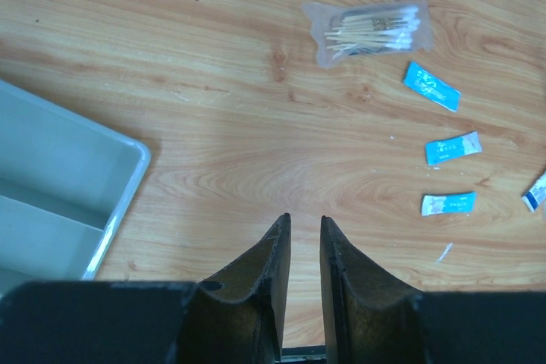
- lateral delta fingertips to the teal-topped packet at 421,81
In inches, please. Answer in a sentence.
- With respect to the gripper tips, the lateral displacement of the teal-topped packet at 421,81 is 4.7 in to the right.
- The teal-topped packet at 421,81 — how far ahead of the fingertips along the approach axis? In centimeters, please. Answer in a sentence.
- To be level with the teal-topped packet at 421,81, the gripper must still advance 22.2 cm.
